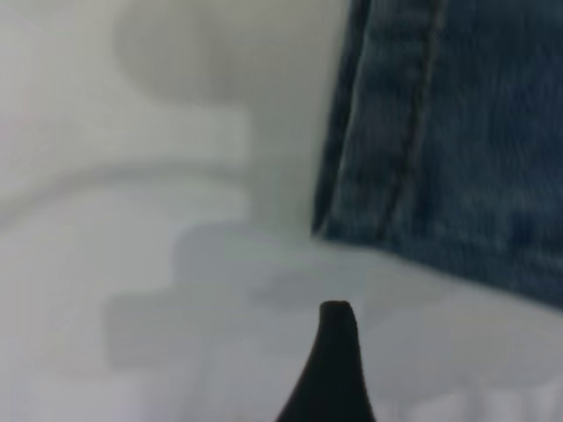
The spot at (54, 404): more than 30 cm from the lens or not? No
Depth to the spot at (186, 226), please. Use centimetres. Roughly is fine. Somewhere near 14 cm.
Camera-to-spot at (60, 349) range, in centimetres? Roughly is fine. That's 14 cm.
